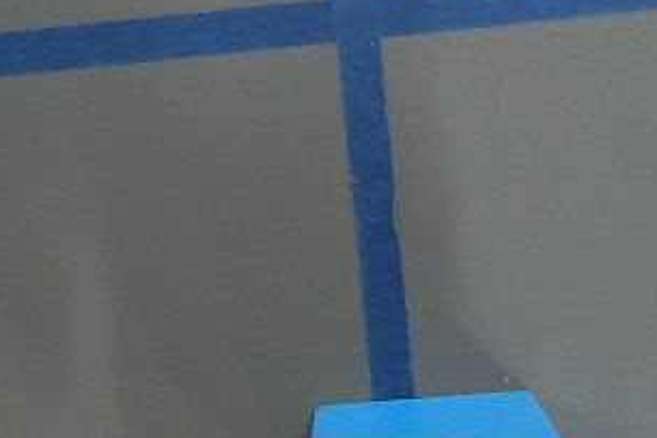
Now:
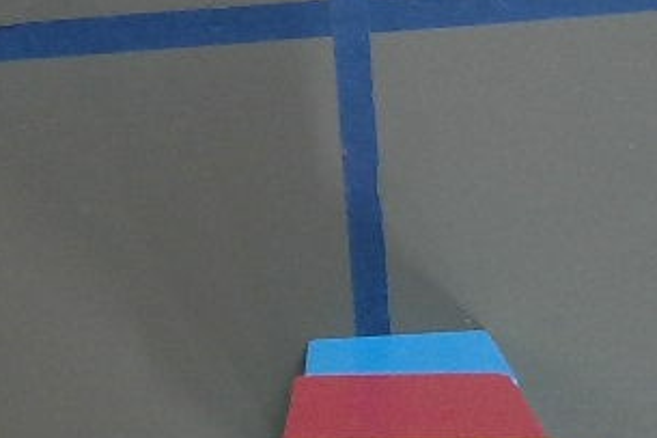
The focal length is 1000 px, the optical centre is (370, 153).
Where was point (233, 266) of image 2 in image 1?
[224, 319]
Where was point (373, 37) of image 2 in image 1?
[385, 43]
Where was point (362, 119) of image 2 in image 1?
[374, 140]
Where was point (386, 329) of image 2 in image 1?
[408, 390]
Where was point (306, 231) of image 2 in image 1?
[311, 276]
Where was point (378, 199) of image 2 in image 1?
[395, 235]
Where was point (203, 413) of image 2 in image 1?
out of view
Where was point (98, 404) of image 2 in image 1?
out of view
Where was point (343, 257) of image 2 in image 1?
[355, 306]
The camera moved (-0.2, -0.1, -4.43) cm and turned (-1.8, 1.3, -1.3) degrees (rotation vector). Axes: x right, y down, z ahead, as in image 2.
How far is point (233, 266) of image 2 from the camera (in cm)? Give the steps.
In image 1: (224, 319)
Lens distortion: small
With the camera's turn undone = (224, 319) rotated by (1.8, -1.3, 1.3) degrees = (198, 284)
Shift in x = 198 - 233 = -35 px
Pixels from centre = 198 - 370 = -172 px
Depth = (focal length * move right - pixels from centre * move ahead) / shift = (1000 * (-0.2) - (-172) * (-4.43)) / (-35) = (-200 - 761.96) / (-35) = -961.96 / (-35) = 27.5 cm
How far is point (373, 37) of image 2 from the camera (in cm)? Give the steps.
In image 1: (385, 43)
Lens distortion: small
With the camera's turn undone = (385, 43) rotated by (1.8, -1.3, 1.3) degrees = (365, 11)
Shift in y = 11 - 37 = -26 px
Pixels from centre = 11 - 153 = -142 px
Depth = (focal length * move down - pixels from centre * move ahead) / shift = (1000 * (-0.1) - (-142) * (-4.43)) / (-26) = (-100 - 629.06) / (-26) = -729.06 / (-26) = 28.0 cm
